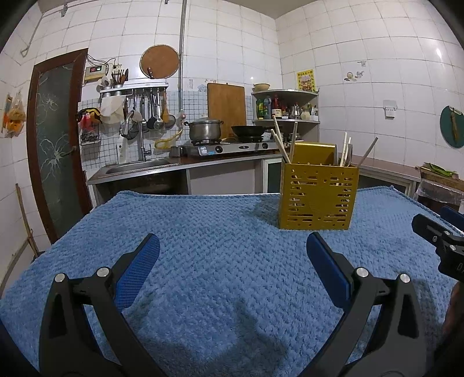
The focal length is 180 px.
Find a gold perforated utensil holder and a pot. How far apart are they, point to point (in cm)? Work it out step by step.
Gold perforated utensil holder: at (317, 197), depth ~ 30.2 cm
Pot: at (204, 130), depth ~ 123.6 cm
Difference across the image ~ 54.1 cm
Depth difference = 123.6 - 30.2 = 93.4 cm
Distance = sqrt(difference across the image**2 + depth difference**2) = sqrt(54.1**2 + 93.4**2) = 107.9 cm
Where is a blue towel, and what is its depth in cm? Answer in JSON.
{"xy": [217, 261], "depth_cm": 25.0}
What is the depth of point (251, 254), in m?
0.26
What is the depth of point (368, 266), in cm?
19.5
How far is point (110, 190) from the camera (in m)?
0.89
